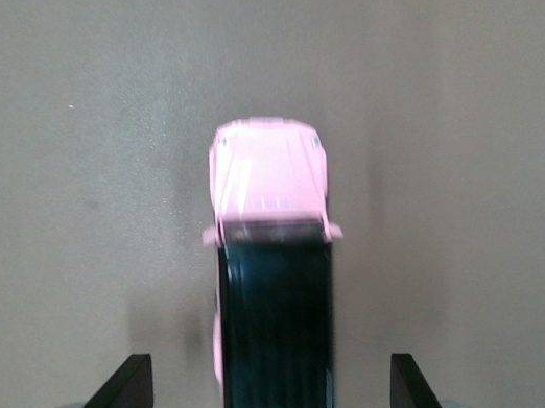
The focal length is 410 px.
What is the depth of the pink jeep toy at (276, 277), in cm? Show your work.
True size ≈ 3.9 cm
Opposite edges: (219, 275), (331, 280)
Apparent size = √((331 - 219)² + (280 - 275)²) = 112 px
Distance = focal length × true size / apparent size = 410 × 3.9 / 112 = 14.3 cm
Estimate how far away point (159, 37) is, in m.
0.19
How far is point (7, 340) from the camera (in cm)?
18.1
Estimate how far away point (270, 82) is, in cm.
19.2
